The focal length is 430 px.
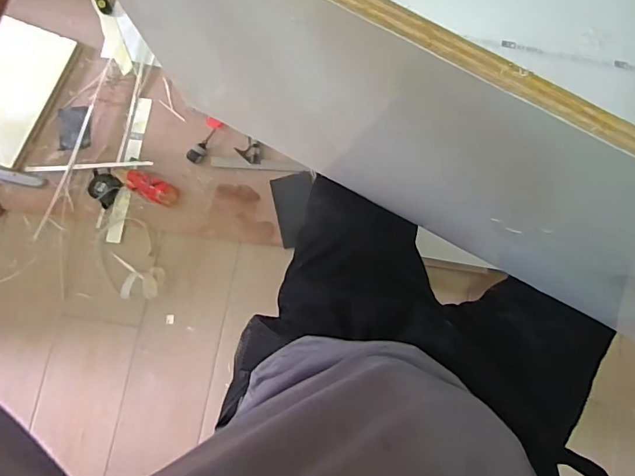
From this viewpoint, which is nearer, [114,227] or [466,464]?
[466,464]

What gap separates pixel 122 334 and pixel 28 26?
32.72 inches

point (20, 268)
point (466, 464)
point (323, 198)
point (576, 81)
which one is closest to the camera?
point (466, 464)

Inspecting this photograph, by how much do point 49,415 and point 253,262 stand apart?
24.78 inches

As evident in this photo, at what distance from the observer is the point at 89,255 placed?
1.215 meters

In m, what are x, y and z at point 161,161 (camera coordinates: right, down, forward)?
(-0.404, -0.211, 1.207)

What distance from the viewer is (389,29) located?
25.4 centimetres

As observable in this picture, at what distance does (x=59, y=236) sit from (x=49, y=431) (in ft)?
1.591

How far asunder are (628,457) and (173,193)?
138.8 cm

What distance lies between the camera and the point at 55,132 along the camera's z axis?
1.235 m

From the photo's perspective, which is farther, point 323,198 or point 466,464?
point 323,198

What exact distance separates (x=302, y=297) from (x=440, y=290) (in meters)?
0.687

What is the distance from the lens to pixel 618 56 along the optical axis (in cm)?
114.1

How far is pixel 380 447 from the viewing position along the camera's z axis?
31.6 cm

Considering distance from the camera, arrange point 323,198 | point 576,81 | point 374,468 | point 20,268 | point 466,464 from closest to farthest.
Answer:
point 374,468, point 466,464, point 323,198, point 576,81, point 20,268

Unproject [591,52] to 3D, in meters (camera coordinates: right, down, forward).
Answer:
(0.796, -0.537, 1.105)

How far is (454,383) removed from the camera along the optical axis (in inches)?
18.06

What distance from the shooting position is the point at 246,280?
116.8cm

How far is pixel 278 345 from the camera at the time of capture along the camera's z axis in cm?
57.0

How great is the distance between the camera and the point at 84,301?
122.3cm

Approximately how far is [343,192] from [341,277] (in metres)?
0.128

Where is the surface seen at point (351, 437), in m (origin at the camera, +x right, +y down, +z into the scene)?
(0.026, 0.133, 0.312)

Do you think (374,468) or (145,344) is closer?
(374,468)
